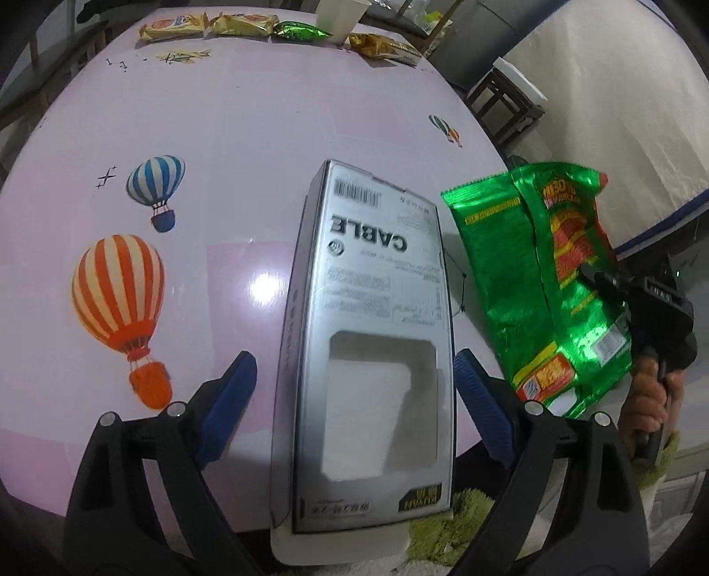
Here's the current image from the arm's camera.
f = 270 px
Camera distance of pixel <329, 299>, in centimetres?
10.4 centimetres
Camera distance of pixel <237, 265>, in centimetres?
13.0 centimetres
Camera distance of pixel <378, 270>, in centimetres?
11.7 centimetres
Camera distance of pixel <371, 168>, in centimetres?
19.5 centimetres
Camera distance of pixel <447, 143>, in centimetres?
26.4 centimetres
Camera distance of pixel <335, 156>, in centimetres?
18.6 centimetres
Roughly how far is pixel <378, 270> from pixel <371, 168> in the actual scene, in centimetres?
11.3 centimetres
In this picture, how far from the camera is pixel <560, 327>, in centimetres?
15.9 centimetres
